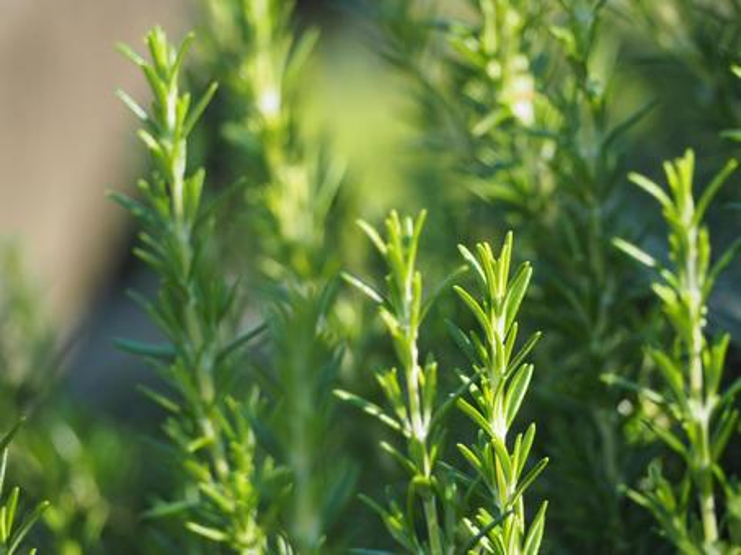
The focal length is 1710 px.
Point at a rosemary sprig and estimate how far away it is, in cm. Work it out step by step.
Position in the image: (193, 317)
Endpoints: (149, 33), (232, 547)
Apparent size = sqrt((232 - 149)^2 + (547 - 33)^2) = 521 px
Physical size ≈ 15.0 cm
Distance from the camera = focal length * physical size / apparent size = 1710 * 15.0 / 521 = 49.2 cm
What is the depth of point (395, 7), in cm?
64.6
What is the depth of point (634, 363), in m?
0.527
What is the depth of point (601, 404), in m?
0.509
